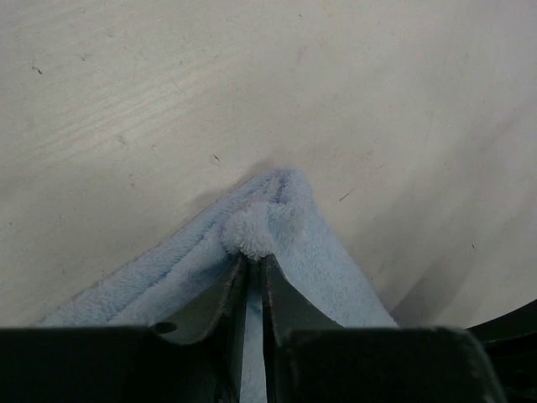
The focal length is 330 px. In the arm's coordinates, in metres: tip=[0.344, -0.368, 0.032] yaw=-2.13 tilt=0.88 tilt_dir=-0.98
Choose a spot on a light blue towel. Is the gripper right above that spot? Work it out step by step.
Light blue towel: pixel (271, 216)
Where the gripper would land: (240, 250)
Gap right in the picture ≈ 0.010 m
Gap up in the picture ≈ 0.018 m
Picture right, in the arm's axes = (cos(yaw), sin(yaw)) = (cos(-2.13), sin(-2.13)) = (-0.531, -0.848)
Picture up, in the arm's axes = (-sin(yaw), cos(yaw)) = (0.848, -0.531)
Move = gap right · picture right + gap up · picture up = 0.010 · (-0.531, -0.848) + 0.018 · (0.848, -0.531) = (0.010, -0.018) m
Target = tip + move = (0.344, -0.368) + (0.010, -0.018) = (0.354, -0.386) m
Length of the move = √(0.010² + (-0.018)²) = 0.021 m
Lined up (within 0.02 m)? 0.021 ≥ 0.02, so no
